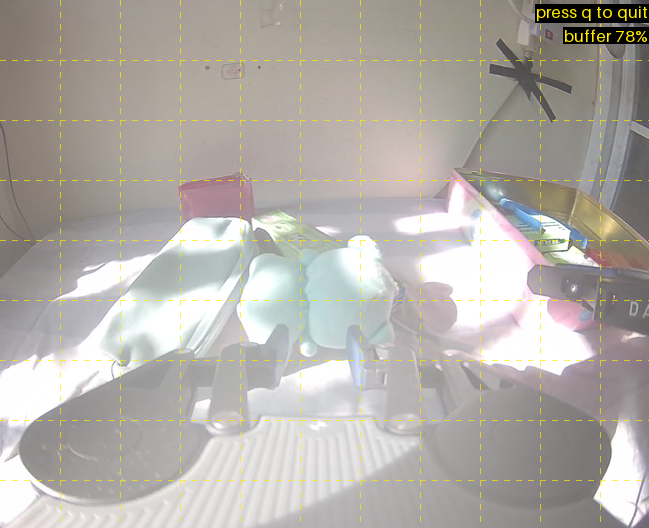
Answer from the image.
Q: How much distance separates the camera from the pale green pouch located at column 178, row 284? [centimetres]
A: roughly 26.2 cm
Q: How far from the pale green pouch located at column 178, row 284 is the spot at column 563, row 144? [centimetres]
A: roughly 73.7 cm
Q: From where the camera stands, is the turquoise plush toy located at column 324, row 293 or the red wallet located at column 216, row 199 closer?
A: the turquoise plush toy
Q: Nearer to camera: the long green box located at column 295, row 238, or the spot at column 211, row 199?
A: the long green box located at column 295, row 238
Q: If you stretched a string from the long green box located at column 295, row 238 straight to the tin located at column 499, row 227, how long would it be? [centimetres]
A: roughly 22.1 cm
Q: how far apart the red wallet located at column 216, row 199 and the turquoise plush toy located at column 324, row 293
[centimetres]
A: roughly 25.3 cm
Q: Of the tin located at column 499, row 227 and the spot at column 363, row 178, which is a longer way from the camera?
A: the spot at column 363, row 178
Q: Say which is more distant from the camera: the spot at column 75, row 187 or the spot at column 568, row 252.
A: the spot at column 75, row 187
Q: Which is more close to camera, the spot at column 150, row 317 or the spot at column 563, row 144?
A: the spot at column 150, row 317
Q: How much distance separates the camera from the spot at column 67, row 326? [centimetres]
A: roughly 23.4 cm
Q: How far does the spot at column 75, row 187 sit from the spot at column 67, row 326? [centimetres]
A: roughly 34.2 cm
